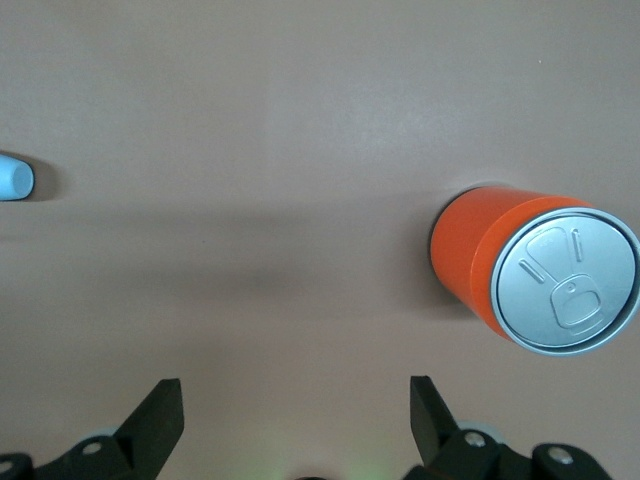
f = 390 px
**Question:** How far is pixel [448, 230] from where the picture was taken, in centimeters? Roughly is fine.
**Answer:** 54 cm

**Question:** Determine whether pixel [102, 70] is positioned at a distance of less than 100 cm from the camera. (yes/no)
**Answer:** Yes

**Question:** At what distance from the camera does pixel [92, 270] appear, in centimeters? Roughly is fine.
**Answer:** 62 cm

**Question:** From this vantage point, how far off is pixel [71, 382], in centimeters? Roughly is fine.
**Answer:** 66 cm

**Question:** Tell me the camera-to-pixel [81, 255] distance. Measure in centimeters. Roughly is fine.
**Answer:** 61 cm

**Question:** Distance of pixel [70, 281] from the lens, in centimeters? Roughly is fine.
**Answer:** 62 cm

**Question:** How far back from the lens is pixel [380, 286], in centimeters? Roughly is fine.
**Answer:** 62 cm

